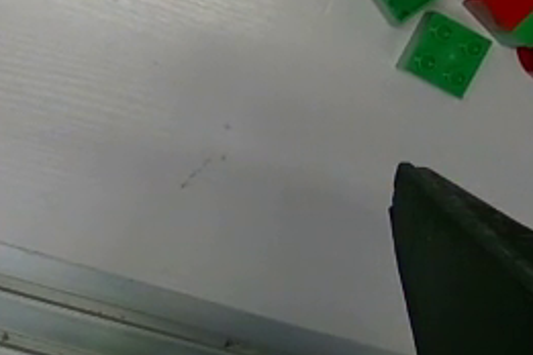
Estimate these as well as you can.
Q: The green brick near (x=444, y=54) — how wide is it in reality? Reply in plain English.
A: 0.034 m wide.
